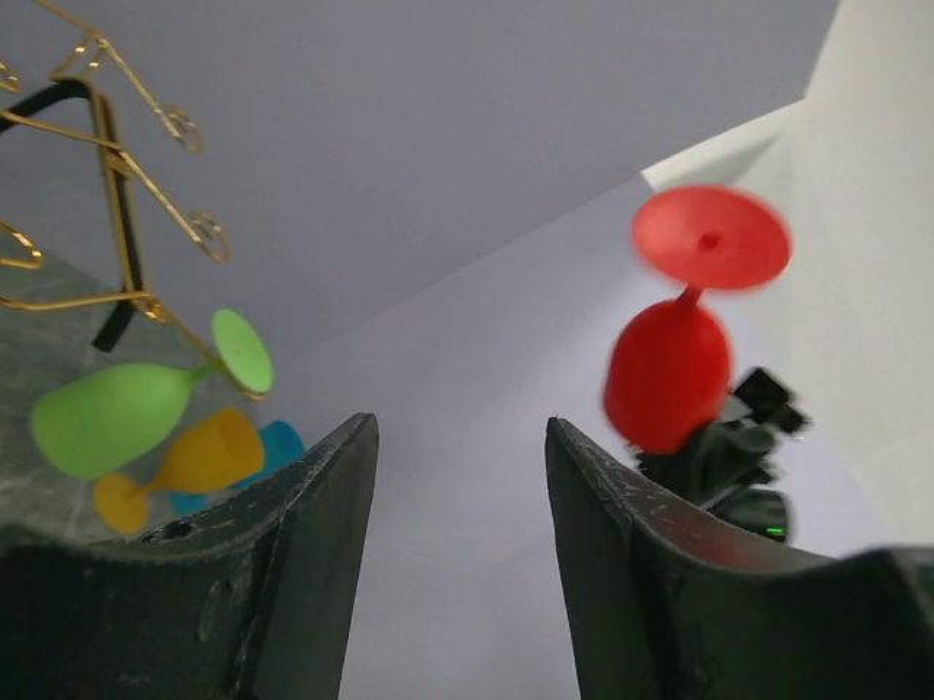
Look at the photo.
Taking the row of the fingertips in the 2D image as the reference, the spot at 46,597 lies below it.
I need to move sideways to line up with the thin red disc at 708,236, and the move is 11.3 cm to the right.
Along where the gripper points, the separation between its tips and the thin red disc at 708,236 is 13.8 cm.
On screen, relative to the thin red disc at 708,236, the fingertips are lower.
